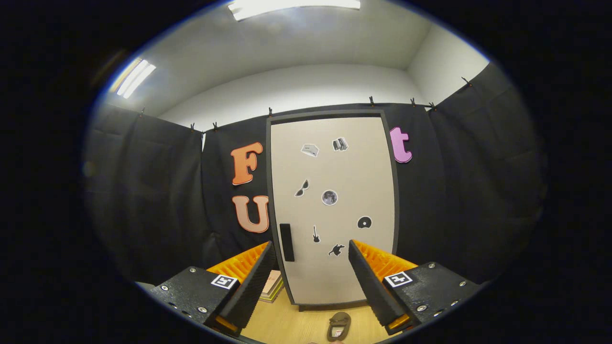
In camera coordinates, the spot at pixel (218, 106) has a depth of 1.483 m.
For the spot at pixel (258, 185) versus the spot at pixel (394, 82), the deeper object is the spot at pixel (394, 82).
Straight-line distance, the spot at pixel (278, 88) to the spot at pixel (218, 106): 0.791 m.
